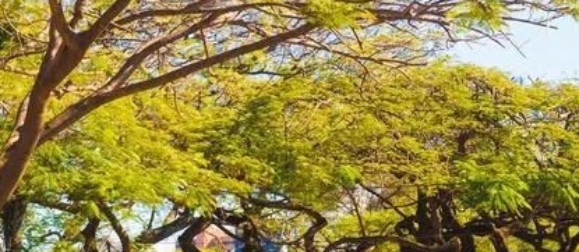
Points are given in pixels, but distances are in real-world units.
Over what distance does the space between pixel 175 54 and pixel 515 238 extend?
1987 centimetres

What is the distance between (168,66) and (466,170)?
761 cm

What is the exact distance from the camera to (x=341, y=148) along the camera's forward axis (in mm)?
32581

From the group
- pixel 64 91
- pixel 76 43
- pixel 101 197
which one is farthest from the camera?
pixel 101 197

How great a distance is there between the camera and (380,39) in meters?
26.2

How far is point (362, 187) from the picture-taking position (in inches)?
1403

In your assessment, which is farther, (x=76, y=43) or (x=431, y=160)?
(x=431, y=160)

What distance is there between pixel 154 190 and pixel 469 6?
10.8 metres

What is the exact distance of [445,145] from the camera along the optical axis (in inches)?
1329

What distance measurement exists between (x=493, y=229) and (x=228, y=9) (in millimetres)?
17431

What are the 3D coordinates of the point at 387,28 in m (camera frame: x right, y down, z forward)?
(1.38, -1.38, 25.54)

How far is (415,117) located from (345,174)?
6.16ft

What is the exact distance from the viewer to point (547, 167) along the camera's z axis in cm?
3325

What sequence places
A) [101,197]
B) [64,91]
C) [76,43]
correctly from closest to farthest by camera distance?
[76,43], [64,91], [101,197]

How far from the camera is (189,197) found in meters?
30.4

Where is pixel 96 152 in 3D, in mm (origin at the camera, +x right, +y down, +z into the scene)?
(-3147, 435, 29690)

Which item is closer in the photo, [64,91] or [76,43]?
[76,43]

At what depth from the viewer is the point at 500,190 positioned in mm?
31155

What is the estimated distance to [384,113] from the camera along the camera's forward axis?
32.2m

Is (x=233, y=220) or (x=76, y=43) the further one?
(x=233, y=220)

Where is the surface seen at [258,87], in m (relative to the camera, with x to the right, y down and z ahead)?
(-0.58, -0.74, 34.41)

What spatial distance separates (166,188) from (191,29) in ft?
30.6

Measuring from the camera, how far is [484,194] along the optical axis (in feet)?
103
